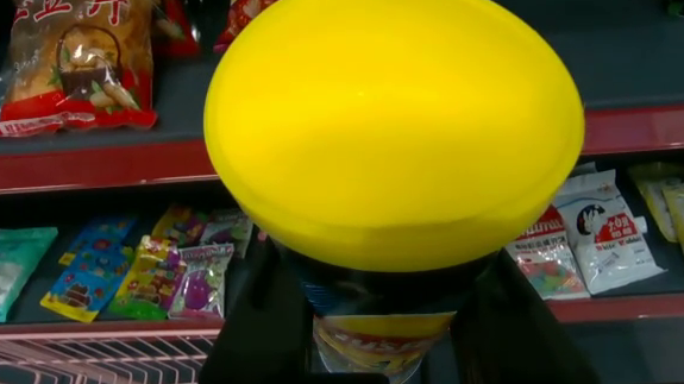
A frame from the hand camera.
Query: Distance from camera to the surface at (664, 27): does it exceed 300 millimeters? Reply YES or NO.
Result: YES
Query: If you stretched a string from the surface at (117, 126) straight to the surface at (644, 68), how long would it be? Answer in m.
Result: Around 0.529 meters.
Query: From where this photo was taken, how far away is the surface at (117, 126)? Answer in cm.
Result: That's 39.6 centimeters.
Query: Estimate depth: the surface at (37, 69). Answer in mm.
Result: Somewhere near 402 millimeters.
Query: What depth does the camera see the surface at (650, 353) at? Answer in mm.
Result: 951 millimeters, roughly.
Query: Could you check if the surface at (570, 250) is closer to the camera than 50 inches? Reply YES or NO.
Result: YES
